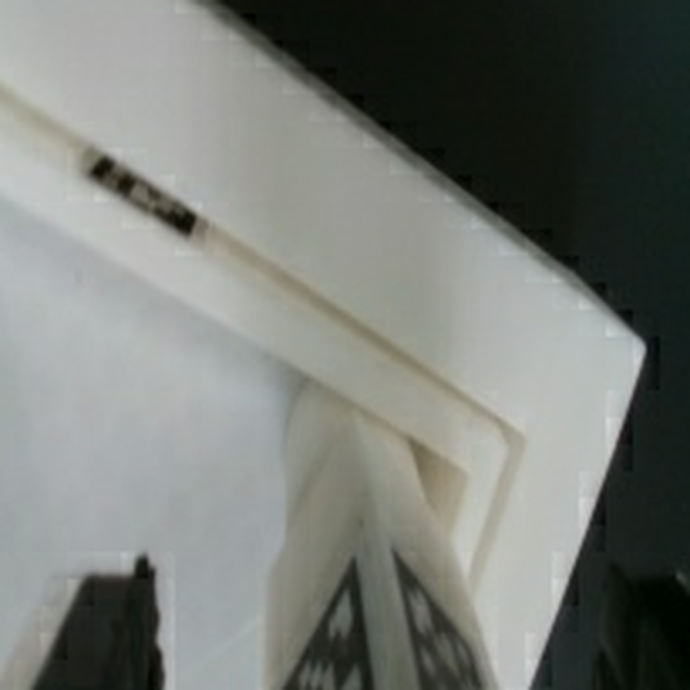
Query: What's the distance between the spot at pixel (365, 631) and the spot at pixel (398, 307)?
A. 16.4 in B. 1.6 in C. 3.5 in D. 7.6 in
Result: B
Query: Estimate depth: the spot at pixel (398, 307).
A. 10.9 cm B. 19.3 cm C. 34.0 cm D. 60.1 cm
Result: A
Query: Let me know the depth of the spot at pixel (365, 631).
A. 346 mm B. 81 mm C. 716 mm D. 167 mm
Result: B
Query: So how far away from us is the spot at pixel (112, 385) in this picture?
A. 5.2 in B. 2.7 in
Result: A
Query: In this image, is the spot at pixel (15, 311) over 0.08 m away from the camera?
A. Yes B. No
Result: A
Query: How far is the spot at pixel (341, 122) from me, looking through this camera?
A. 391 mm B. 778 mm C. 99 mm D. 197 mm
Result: C
